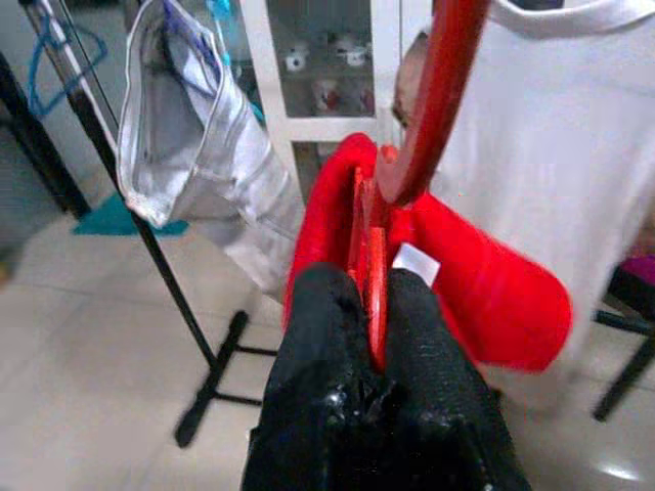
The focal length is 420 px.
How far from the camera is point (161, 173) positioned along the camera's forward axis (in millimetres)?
625

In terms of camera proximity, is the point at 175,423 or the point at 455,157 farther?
the point at 175,423

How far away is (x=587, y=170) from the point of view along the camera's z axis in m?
0.44

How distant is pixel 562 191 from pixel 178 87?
530 millimetres

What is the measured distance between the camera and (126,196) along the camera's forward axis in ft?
1.91

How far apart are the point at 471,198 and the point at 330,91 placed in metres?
0.60

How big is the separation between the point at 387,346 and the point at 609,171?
18.17 inches

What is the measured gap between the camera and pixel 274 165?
472 millimetres

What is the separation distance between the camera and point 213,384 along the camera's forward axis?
94.8cm

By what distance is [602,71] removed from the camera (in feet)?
1.26

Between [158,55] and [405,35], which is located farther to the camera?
[405,35]

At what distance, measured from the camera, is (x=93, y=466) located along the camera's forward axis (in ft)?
2.83

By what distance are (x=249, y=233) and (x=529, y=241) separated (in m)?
0.36

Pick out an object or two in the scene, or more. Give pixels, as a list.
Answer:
- red hanger (413, 133)

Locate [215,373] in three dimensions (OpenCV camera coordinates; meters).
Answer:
(-0.266, 0.313, 0.962)

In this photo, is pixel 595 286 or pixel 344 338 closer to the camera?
pixel 344 338

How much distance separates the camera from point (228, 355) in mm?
1006

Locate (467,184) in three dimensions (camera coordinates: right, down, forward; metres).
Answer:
(0.192, -0.078, 0.565)
